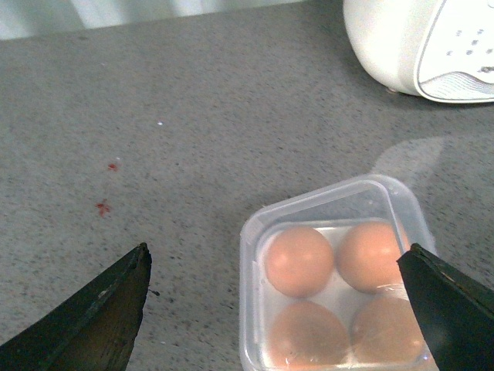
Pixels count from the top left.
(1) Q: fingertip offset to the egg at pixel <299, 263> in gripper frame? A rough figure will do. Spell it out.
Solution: Twenty millimetres to the right, fifty-two millimetres down, fifty-one millimetres forward.
